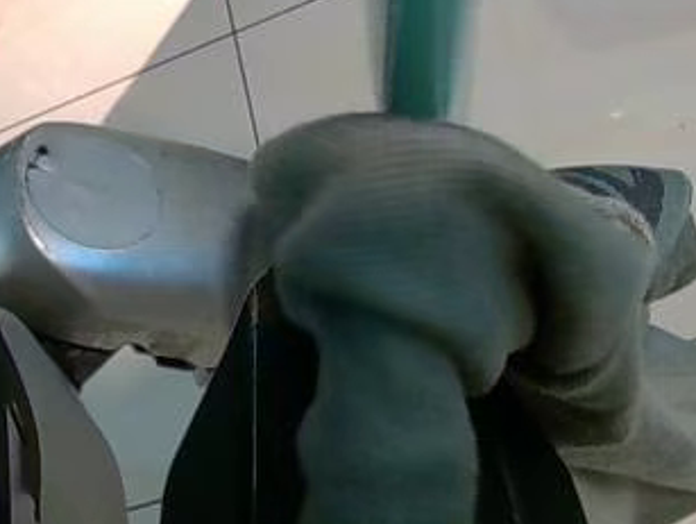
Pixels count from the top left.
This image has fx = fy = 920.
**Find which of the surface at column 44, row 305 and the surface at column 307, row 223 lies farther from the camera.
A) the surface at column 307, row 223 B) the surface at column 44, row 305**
B

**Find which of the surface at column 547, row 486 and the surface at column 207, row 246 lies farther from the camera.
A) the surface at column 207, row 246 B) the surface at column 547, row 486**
A

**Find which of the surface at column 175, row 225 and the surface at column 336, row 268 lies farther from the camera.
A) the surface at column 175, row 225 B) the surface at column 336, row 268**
A

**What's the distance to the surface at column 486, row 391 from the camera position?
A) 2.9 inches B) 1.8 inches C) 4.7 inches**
A

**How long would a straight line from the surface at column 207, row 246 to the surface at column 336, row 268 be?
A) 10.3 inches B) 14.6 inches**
A

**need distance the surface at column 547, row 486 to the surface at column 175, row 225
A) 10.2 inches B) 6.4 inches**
A

